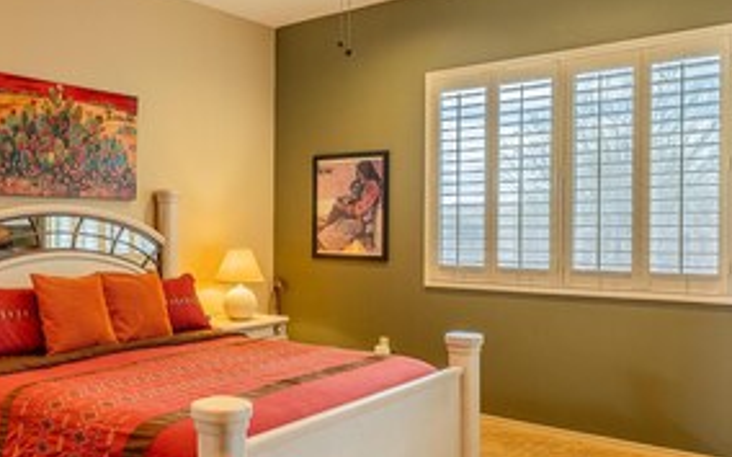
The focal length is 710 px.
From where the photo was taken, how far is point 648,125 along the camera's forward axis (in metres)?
4.54

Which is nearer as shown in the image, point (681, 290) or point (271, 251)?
point (681, 290)

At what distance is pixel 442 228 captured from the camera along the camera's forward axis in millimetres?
5172

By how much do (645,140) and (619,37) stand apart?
2.07ft

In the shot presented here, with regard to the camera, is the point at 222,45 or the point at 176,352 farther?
the point at 222,45

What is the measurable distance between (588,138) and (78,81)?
313 cm

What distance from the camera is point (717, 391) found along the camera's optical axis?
4350 mm

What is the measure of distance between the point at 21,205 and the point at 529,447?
334 cm

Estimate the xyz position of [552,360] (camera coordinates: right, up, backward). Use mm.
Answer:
(1118, -840, -4784)

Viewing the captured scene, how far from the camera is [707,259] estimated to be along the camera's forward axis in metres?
4.38

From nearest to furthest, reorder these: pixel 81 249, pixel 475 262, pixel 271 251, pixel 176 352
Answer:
pixel 176 352
pixel 81 249
pixel 475 262
pixel 271 251

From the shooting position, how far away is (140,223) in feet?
15.1

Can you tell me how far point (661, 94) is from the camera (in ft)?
14.8

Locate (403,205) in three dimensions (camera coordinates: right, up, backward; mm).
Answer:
(221, 156, -5333)

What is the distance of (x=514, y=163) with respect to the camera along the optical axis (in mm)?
4924

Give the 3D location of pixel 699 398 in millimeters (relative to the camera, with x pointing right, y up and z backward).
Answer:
(1791, -965, -4394)

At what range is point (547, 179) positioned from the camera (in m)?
4.83

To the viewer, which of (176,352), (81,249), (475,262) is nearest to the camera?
(176,352)

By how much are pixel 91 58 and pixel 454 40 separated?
2438 mm

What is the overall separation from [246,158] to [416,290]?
1.70m

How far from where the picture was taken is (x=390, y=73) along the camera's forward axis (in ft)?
17.8

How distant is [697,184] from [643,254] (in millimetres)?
461

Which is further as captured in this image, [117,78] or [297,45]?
[297,45]
